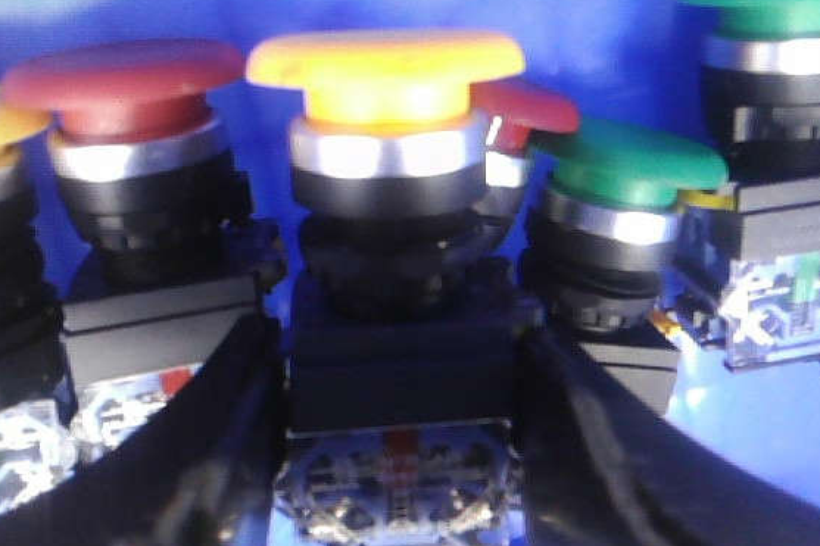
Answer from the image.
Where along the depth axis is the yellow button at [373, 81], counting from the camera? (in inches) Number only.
4.0

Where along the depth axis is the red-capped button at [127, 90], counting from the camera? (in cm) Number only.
11.2

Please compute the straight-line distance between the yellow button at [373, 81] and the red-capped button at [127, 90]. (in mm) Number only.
39

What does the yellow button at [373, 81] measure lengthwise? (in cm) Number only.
3.4

